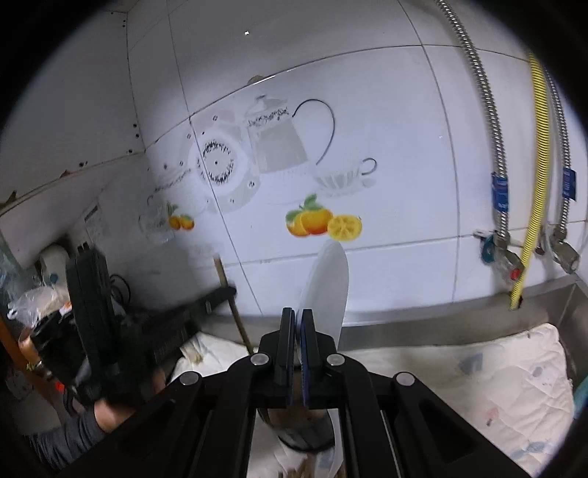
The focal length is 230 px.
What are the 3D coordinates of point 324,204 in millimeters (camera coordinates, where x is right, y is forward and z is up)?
(36, 278, 62)

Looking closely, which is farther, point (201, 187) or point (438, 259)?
point (201, 187)

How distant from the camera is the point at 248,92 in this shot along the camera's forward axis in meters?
0.230

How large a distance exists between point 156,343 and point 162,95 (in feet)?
1.205

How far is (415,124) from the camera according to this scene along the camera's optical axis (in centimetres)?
19.7

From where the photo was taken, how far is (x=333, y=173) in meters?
0.255

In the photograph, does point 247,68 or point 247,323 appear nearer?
point 247,68

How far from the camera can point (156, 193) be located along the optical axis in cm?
34.6

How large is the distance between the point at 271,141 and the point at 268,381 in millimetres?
264

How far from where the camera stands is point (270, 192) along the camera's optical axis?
289 mm

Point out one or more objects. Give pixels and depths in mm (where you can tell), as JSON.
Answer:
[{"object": "white quilted mat", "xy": [478, 378]}, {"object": "white plastic rice paddle", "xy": [326, 286], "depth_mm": 150}]

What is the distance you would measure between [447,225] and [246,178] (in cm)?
27.3

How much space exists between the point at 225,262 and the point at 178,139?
0.724 ft

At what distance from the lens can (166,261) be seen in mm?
421

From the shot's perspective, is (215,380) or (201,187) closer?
(215,380)

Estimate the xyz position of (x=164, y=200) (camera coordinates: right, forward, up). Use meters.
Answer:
(-0.235, 0.348, 0.096)

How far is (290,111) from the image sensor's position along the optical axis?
0.232 meters

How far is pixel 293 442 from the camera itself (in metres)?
0.221
